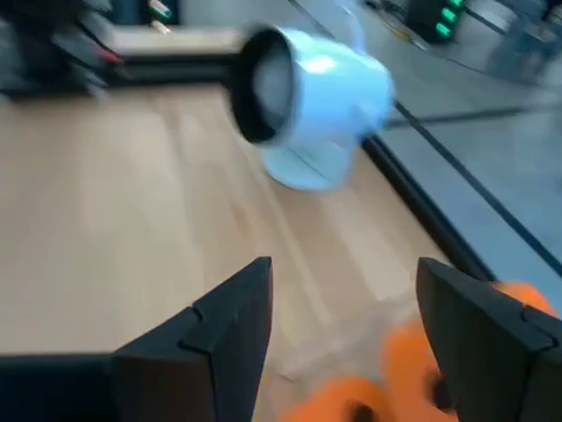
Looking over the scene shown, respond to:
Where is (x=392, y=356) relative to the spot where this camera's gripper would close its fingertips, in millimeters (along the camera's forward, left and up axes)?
(72, -34, -52)

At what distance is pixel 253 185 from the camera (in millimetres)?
431

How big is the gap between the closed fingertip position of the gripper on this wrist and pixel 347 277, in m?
0.26

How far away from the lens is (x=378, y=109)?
1.253ft

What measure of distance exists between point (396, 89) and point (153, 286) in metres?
2.48

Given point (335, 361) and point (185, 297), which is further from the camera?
point (185, 297)

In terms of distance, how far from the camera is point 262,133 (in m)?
0.38

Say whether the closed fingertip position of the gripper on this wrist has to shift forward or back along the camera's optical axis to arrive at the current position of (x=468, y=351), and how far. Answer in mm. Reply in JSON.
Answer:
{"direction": "back", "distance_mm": 31}

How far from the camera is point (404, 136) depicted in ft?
6.91

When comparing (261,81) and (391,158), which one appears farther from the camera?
(391,158)

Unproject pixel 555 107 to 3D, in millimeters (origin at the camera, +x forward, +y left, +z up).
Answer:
(2616, -2019, 764)

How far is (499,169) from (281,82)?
2.04 meters

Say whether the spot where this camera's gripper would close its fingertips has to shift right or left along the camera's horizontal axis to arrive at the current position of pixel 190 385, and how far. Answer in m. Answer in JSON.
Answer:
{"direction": "left", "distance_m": 0.032}

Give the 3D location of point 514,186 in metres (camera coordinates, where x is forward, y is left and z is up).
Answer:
(1.903, -1.232, 0.127)

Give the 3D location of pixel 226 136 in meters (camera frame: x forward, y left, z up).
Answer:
(0.486, 0.067, 0.094)

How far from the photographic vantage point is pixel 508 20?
3.00 meters

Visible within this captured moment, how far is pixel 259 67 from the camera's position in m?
0.37

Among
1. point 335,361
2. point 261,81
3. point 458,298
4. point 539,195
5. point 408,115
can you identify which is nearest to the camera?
point 458,298

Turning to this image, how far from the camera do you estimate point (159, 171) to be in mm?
428

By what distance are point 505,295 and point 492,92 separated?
3.10 metres

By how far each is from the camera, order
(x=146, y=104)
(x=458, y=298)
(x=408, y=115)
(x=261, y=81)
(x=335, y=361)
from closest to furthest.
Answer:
(x=458, y=298)
(x=335, y=361)
(x=261, y=81)
(x=146, y=104)
(x=408, y=115)

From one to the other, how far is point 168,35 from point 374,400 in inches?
24.68

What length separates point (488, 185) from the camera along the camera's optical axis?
1.89 meters

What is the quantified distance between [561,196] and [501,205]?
0.42 m

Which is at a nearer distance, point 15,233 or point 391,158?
point 15,233

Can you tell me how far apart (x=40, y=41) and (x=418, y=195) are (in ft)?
1.57

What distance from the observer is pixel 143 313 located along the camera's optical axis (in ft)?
1.03
